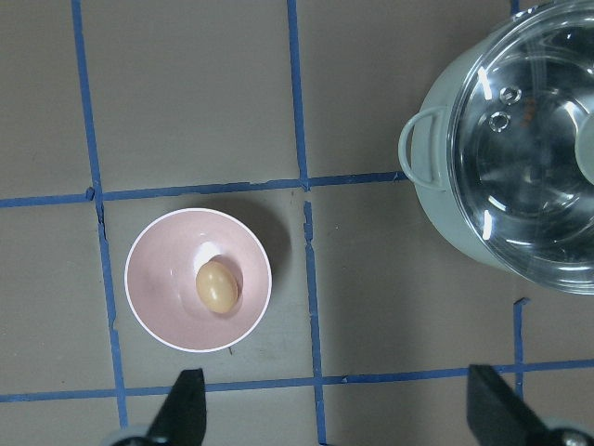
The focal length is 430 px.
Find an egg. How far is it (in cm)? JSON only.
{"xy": [215, 286], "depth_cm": 46.8}
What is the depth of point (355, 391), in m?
0.516
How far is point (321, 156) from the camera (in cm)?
48.8
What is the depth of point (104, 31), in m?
0.477
